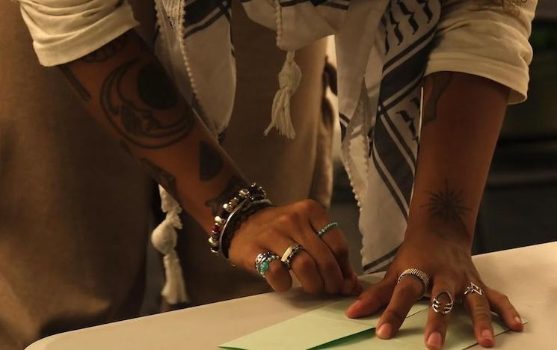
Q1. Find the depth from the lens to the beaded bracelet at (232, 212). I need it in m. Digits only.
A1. 0.910

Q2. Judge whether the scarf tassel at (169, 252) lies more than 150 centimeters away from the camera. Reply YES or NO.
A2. NO

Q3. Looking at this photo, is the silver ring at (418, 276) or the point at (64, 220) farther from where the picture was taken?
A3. point at (64, 220)

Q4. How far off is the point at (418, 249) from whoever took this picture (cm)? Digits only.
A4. 85.9

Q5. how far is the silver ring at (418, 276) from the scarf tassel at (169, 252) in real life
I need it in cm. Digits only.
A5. 39.5

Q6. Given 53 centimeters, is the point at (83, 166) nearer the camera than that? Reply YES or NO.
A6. NO

